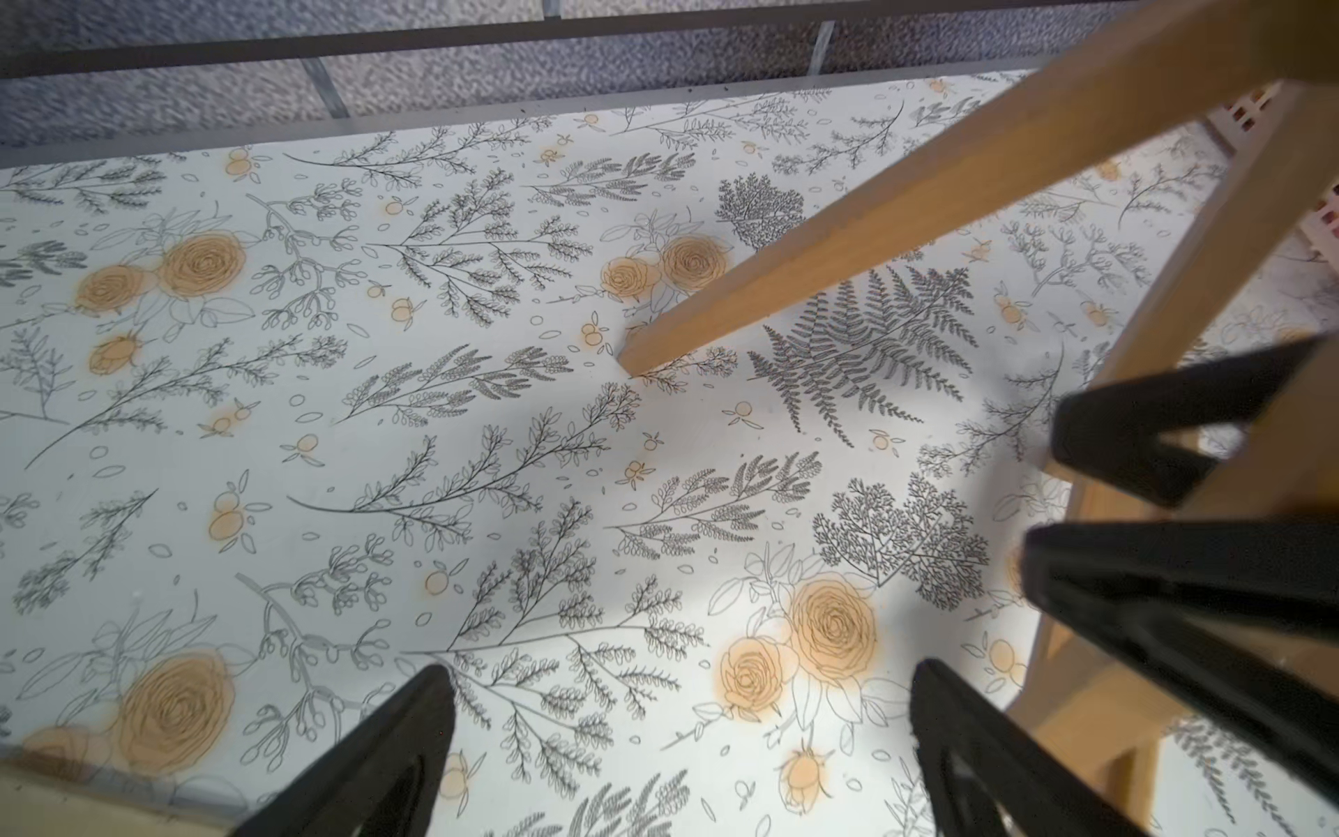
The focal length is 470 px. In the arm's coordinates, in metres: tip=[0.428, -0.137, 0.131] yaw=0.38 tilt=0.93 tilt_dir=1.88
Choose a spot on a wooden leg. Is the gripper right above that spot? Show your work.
Wooden leg: at (1183, 54)
Going straight down, the gripper lands at: (652, 671)
Error right in the image ≈ 0.080 m
Error up in the image ≈ 0.090 m
Image right, in the arm's axes = (cos(yaw), sin(yaw)) = (cos(0.38), sin(0.38)) = (0.929, 0.371)
Image up, in the arm's axes = (-sin(yaw), cos(yaw)) = (-0.371, 0.929)
Move = error right * image right + error up * image up = 0.080 * (0.929, 0.371) + 0.090 * (-0.371, 0.929) = (0.041, 0.113) m
Goal = tip + move = (0.428, -0.137) + (0.041, 0.113) = (0.469, -0.024) m
Distance to move = sqrt(0.041^2 + 0.113^2) = 0.120 m
Lined up (within 0.02 m)? 0.120 >= 0.02, so no
